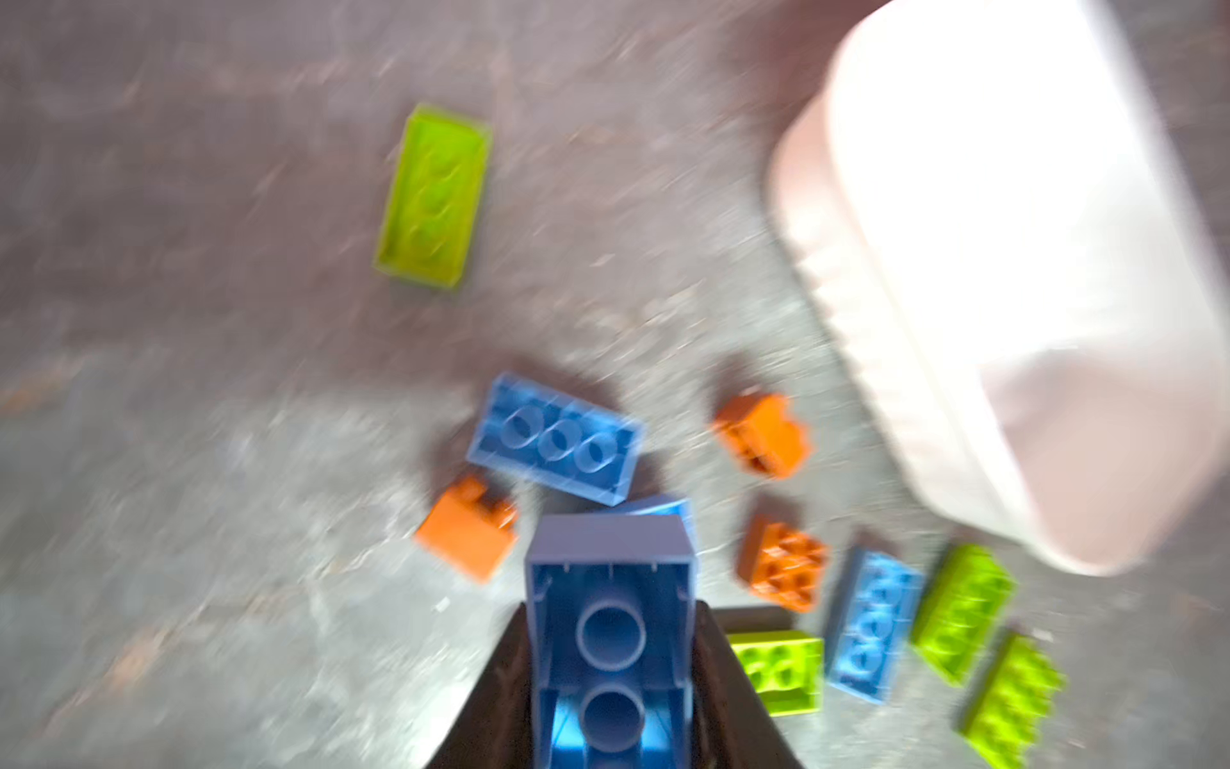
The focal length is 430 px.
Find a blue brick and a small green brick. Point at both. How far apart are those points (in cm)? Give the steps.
Blue brick: pixel (544, 436), depth ≈ 17.8 cm
Small green brick: pixel (446, 145), depth ≈ 18.4 cm
Difference in the image plane ≈ 12.3 cm
Depth difference = 18.4 - 17.8 = 0.6 cm
Total distance = √(difference in the image plane² + depth difference²) = √(12.3² + 0.6²) = 12.3 cm
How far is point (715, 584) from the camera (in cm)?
21.4
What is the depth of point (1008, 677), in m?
0.24
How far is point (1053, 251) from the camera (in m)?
0.25
